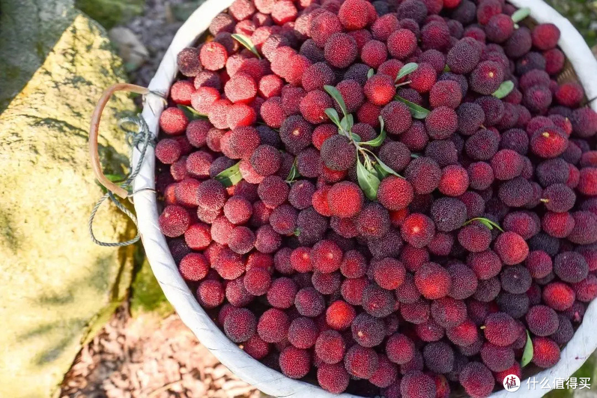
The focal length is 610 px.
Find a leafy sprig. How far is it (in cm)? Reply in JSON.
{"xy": [363, 154], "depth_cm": 45.3}
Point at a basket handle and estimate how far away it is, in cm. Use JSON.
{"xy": [95, 134], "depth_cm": 49.2}
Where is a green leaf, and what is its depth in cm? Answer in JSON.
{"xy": [367, 180], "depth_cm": 45.9}
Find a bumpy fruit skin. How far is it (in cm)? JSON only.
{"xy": [433, 280], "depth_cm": 45.1}
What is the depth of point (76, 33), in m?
0.634
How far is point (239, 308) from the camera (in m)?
0.497
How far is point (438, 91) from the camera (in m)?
0.481
